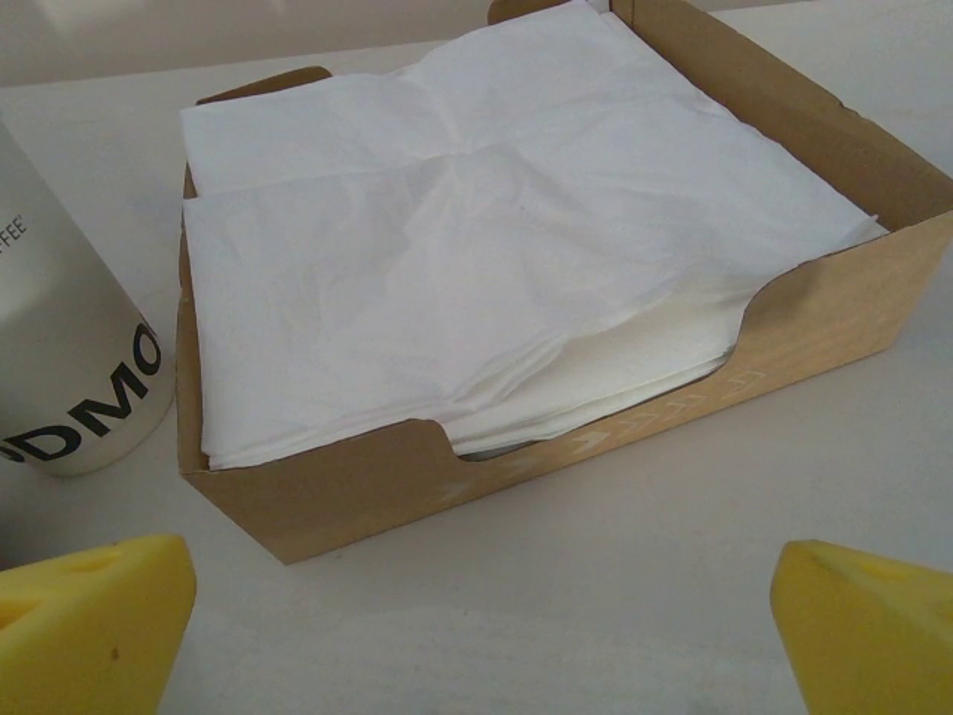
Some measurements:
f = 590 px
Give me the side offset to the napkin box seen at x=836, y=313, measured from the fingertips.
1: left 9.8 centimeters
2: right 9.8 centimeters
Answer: 2
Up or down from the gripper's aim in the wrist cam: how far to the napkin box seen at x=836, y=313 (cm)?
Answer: Up 1.1 centimeters.
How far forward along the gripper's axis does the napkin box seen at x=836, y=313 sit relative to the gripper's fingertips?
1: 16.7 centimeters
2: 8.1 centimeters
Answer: 2
